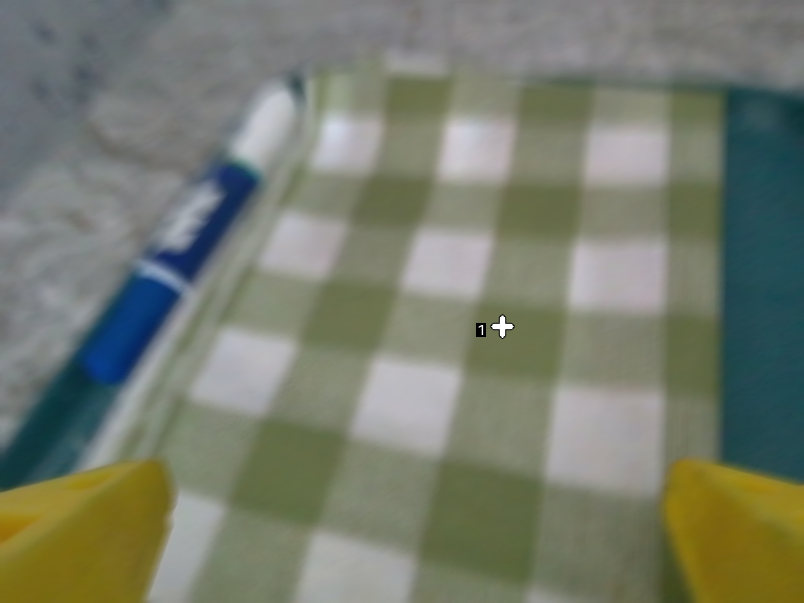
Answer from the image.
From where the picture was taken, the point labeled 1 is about 14.0cm away.
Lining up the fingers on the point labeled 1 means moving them 2.5cm to the right and 0.5cm up.
